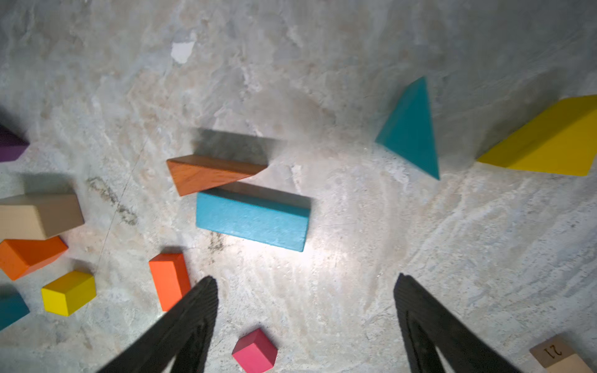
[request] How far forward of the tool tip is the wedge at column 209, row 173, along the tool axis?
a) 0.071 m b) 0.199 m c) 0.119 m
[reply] a
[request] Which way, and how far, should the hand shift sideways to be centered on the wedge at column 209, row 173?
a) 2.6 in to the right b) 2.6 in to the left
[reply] b
